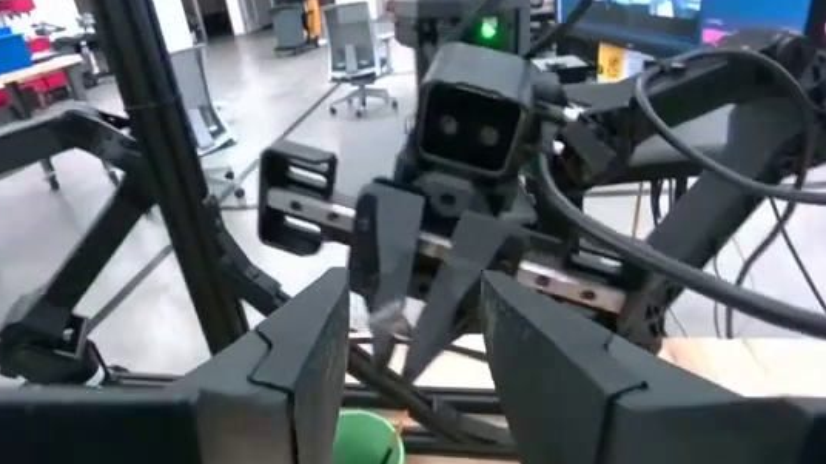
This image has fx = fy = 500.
how far the green cup at (370, 446) from gripper fingers
I need it in m. Answer in JSON. Answer: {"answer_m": 0.350}
